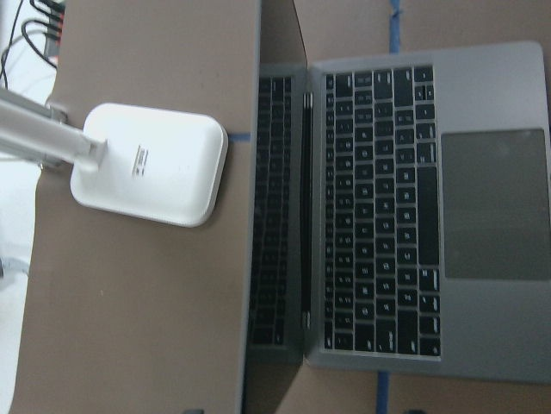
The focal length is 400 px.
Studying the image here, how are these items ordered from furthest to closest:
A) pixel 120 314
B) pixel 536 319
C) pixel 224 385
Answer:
pixel 120 314 → pixel 224 385 → pixel 536 319

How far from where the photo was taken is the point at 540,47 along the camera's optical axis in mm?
363

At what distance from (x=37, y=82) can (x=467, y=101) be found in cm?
59.2

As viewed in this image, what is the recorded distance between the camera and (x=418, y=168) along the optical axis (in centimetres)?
37.3

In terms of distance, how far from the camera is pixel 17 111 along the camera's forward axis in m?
0.337

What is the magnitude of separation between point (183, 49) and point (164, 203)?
181 mm

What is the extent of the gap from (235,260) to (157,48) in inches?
10.26

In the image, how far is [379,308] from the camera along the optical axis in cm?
36.8

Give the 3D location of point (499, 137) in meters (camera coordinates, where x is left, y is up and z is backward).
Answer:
(-0.202, 0.065, -0.361)

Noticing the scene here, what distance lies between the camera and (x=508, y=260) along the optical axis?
349 mm

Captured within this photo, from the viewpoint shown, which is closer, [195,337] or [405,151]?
[405,151]

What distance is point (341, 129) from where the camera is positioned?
39.4 centimetres

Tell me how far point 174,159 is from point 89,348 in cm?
22.4

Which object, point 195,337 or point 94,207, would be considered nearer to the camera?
point 195,337

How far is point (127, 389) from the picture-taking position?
0.418 metres

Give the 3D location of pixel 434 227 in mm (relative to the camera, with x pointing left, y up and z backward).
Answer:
(-144, -16, -365)

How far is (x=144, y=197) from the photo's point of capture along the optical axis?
0.418 metres

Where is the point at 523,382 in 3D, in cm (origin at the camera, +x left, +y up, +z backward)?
(-20.8, -14.6, -33.6)

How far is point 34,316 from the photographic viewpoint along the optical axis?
45.5 centimetres

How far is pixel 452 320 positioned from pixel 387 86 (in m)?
0.225

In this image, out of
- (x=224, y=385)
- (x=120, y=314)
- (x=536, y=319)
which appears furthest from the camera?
(x=120, y=314)

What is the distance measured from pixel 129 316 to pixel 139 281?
0.126 ft
